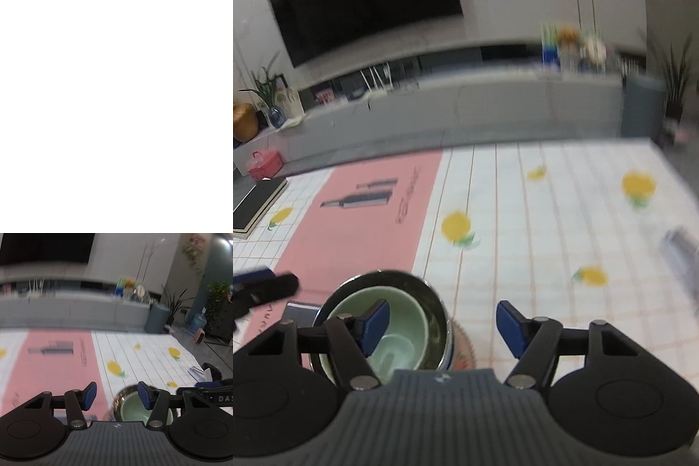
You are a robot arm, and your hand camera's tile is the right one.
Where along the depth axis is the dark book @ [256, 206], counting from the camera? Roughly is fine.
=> About 58 centimetres from the camera.
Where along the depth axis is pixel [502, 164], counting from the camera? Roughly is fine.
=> About 54 centimetres from the camera.
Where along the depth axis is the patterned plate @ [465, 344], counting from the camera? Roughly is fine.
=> About 27 centimetres from the camera.
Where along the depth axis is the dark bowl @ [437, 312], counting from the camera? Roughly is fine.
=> About 21 centimetres from the camera.
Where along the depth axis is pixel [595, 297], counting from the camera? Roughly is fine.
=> About 32 centimetres from the camera.
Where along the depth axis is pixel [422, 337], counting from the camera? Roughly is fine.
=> About 20 centimetres from the camera.
